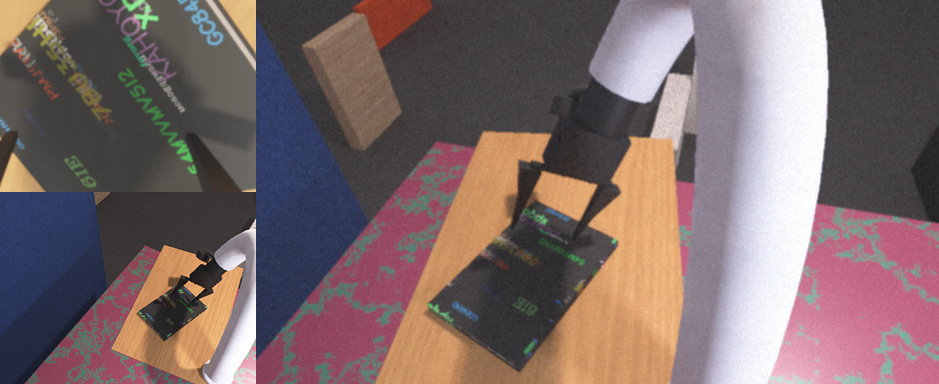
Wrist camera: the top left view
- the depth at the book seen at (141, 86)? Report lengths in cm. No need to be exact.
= 16
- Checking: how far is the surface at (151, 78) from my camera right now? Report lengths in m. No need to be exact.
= 0.15
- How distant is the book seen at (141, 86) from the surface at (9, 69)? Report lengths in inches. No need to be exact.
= 4
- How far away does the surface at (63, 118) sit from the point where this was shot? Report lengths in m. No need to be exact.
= 0.20
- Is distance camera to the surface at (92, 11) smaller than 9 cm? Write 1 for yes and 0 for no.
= 0
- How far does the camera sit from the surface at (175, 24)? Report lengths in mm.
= 132
